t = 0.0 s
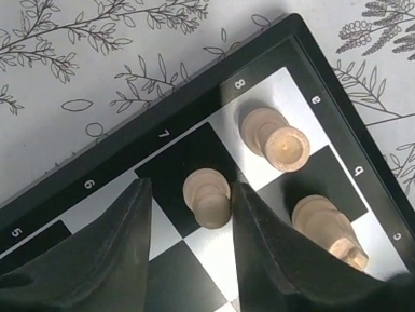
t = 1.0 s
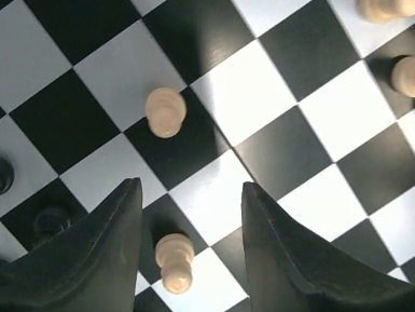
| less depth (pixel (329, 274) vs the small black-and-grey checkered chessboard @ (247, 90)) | pixel (329, 274) |
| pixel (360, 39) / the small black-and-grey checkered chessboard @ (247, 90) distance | 50 millimetres |
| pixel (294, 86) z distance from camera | 187 millimetres |
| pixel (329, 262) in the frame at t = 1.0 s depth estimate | 84 millimetres |
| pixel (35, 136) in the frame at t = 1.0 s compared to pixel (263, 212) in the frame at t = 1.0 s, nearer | pixel (263, 212) in the frame at t = 1.0 s |
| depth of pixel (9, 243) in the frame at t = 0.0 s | 166 millimetres |
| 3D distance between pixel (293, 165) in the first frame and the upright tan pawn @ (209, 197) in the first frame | 31 millimetres |
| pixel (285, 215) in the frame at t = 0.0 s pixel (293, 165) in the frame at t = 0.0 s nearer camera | pixel (293, 165) in the frame at t = 0.0 s |
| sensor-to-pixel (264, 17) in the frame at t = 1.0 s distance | 178 millimetres |
